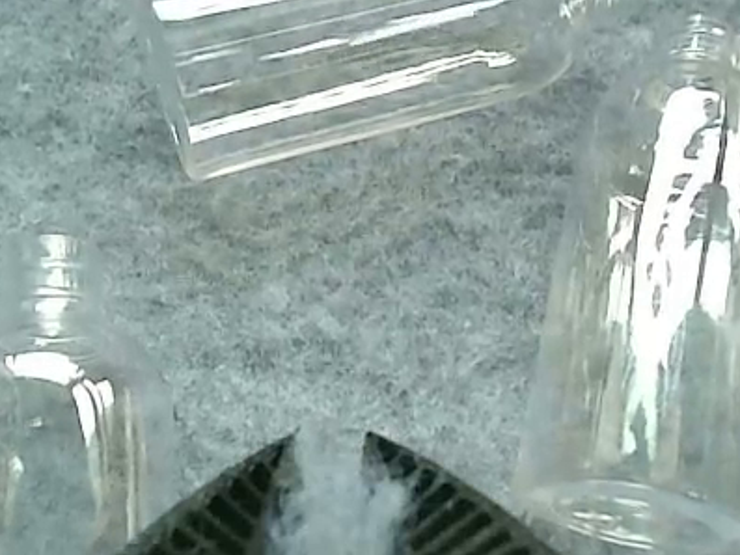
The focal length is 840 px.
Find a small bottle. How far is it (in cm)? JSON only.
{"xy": [655, 386], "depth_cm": 14.8}
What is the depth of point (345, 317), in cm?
18.2
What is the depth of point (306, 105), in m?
0.20
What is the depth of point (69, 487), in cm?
16.5
